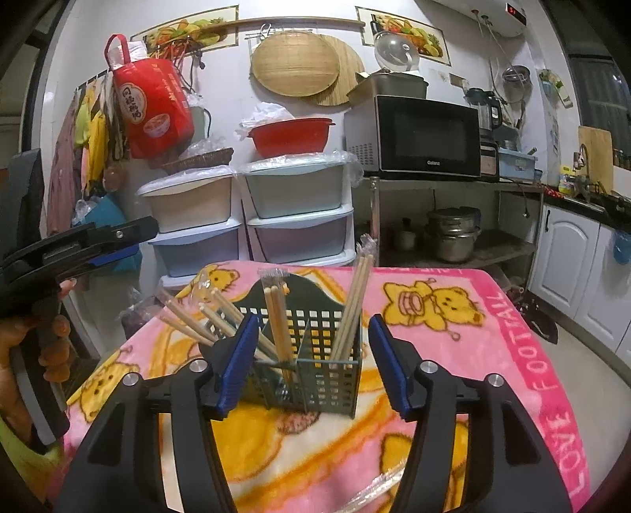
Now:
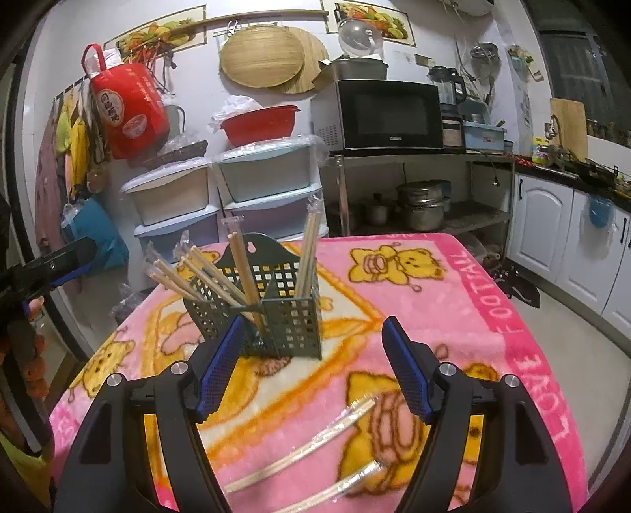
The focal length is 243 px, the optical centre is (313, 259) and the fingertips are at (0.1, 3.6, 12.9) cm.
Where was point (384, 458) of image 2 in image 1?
out of view
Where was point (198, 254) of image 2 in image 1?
[218, 296]
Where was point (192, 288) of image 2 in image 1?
[208, 331]
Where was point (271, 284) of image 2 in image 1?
[306, 335]
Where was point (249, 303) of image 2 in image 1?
[281, 358]
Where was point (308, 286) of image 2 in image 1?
[350, 343]
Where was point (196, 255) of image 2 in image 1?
[217, 300]
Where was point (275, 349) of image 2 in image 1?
[303, 403]
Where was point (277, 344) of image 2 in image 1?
[306, 396]
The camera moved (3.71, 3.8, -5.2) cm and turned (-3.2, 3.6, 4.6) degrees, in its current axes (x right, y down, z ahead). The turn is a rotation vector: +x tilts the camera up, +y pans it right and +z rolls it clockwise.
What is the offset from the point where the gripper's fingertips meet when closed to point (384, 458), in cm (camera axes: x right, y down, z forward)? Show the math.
In image 1: out of view, so can't triangulate
Estimated depth ≈ 17.1 cm
Right of the camera ≈ 7.1 cm
Down from the camera ≈ 19.7 cm
From the fingertips = (right, down, depth) - fingertips = (7.1, 19.7, 17.1) - (0.1, 3.6, 12.9) = (7.0, 16.1, 4.2) cm
Between the fingers? no
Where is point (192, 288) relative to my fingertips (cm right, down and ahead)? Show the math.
In image 1: (208, 331)
Lens distortion: too large to triangulate
Estimated depth ≈ 28.7 cm
Right of the camera ≈ -15.8 cm
Down from the camera ≈ 3.8 cm
From the fingertips = (right, down, depth) - fingertips = (-15.8, 3.8, 28.7) - (0.1, 3.6, 12.9) = (-15.9, 0.2, 15.8) cm
Between the fingers? no
